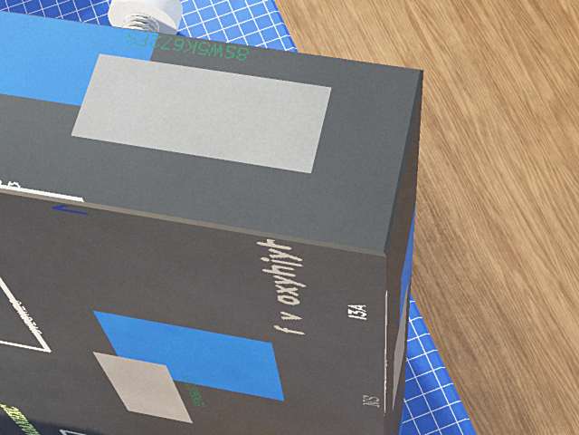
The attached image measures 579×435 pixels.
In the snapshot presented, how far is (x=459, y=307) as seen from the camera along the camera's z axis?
1345 millimetres

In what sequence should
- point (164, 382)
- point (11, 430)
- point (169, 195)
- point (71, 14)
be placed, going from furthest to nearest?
point (71, 14) → point (11, 430) → point (164, 382) → point (169, 195)

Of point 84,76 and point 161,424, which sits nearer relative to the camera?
point 84,76

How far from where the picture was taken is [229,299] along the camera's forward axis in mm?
302

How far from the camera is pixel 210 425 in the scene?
16.21 inches

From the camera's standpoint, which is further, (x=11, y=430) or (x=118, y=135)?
(x=11, y=430)

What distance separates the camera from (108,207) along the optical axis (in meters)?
0.27

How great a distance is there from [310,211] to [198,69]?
0.05 meters

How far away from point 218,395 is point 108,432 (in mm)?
92

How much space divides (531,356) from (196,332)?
103.4 cm

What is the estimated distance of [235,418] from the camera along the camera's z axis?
39.7 cm

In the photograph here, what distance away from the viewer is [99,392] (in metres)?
0.41

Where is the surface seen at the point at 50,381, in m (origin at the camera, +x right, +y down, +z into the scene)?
(-0.083, 0.057, 0.407)

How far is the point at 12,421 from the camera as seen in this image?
18.54 inches

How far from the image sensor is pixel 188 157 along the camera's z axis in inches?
10.76

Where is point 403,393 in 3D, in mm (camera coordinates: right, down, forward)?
(46, 72, 477)

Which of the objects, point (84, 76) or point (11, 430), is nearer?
point (84, 76)

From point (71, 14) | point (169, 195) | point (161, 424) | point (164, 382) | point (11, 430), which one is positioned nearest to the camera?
point (169, 195)

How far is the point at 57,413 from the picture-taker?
444mm

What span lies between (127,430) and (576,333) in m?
0.96

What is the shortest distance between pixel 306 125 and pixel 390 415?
0.510 ft

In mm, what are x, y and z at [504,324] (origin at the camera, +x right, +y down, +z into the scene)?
(245, 122, 1331)

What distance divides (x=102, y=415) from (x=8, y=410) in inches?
1.84
